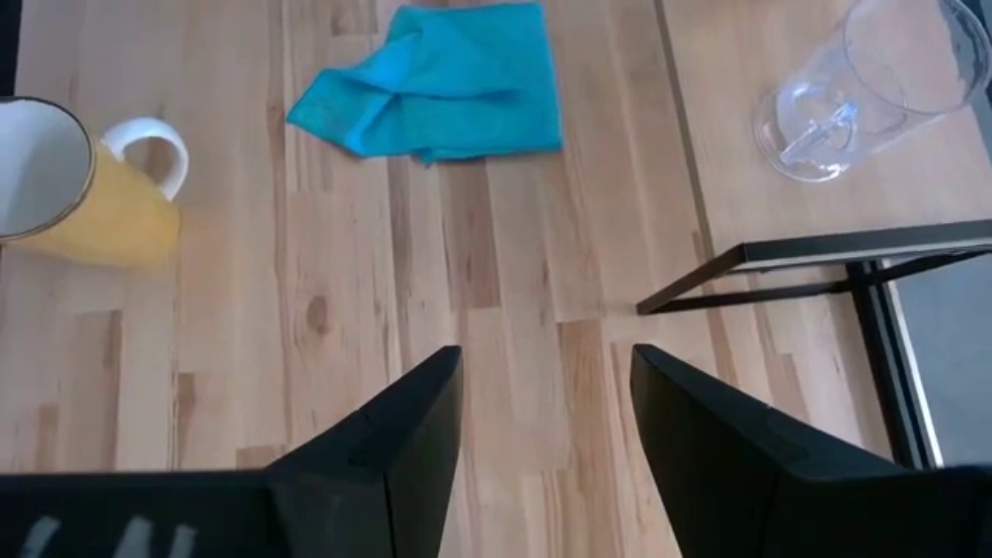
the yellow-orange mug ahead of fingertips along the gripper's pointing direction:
216 mm
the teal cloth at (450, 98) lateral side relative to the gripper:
left
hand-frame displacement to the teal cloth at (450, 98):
left: 61 mm, up: 49 mm and forward: 379 mm
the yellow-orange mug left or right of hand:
left
